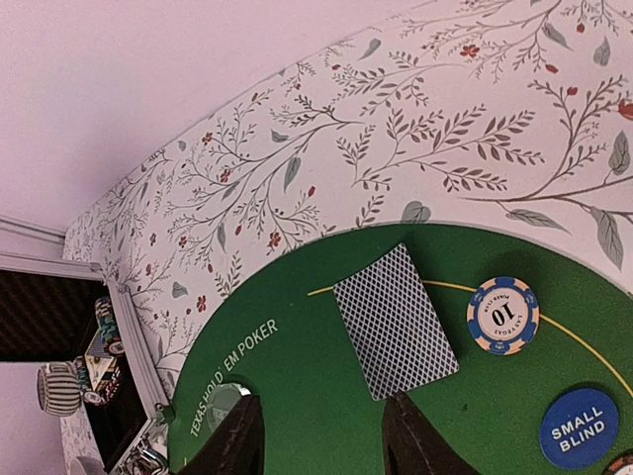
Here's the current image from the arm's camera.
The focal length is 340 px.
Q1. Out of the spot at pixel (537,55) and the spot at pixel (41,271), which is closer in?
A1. the spot at pixel (537,55)

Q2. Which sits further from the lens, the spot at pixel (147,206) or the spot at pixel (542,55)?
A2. the spot at pixel (147,206)

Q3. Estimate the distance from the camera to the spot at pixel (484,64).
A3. 8.2 in

